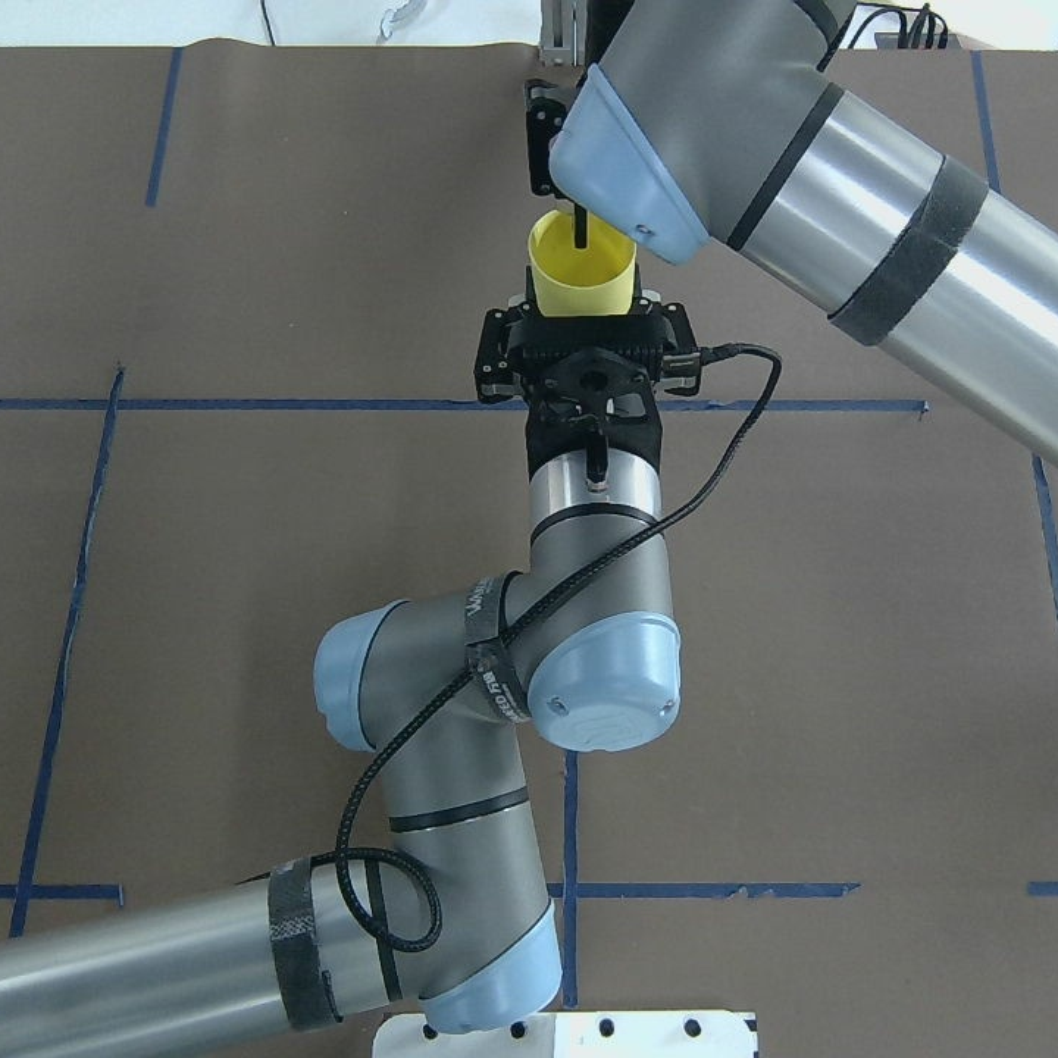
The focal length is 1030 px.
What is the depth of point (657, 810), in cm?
77.7
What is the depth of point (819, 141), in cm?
39.0
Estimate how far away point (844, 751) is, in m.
0.794
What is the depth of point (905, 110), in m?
1.021
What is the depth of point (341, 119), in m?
1.008
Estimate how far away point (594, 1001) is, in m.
0.731
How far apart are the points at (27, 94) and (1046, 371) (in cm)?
103.5
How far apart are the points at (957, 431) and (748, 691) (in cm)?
29.8
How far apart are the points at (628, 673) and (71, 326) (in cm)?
70.5
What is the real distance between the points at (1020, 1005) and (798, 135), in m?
0.639
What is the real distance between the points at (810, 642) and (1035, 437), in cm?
42.2
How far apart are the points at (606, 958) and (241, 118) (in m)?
0.836
